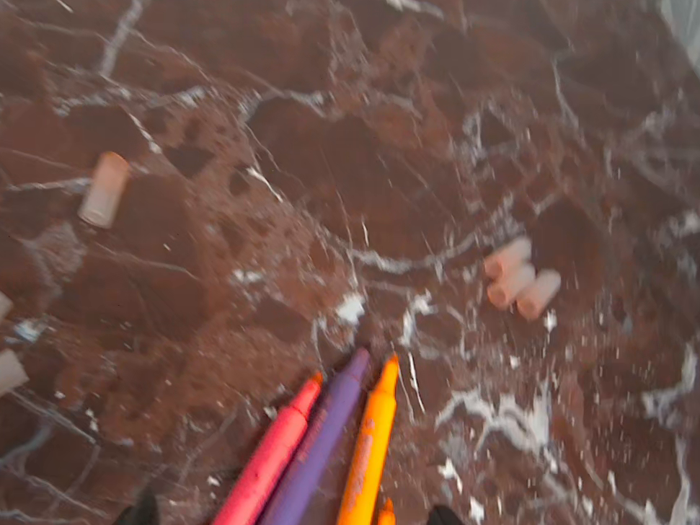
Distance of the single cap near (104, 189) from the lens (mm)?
~244 mm
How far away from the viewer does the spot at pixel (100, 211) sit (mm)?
~240 mm
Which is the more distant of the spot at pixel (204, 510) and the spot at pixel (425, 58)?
the spot at pixel (425, 58)
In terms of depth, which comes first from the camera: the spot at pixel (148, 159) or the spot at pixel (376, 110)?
the spot at pixel (148, 159)
